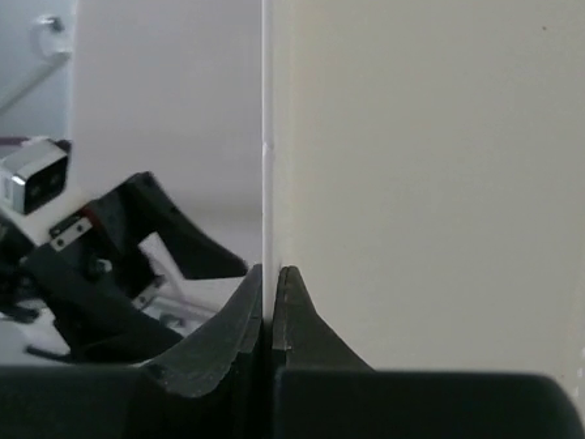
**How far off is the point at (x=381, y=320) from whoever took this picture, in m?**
0.221 m

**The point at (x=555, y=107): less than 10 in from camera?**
yes

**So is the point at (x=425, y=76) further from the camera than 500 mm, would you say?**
no

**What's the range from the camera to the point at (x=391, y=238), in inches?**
8.4 in

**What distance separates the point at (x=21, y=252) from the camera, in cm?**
41.1 cm

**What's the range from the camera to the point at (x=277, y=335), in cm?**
9.2 cm

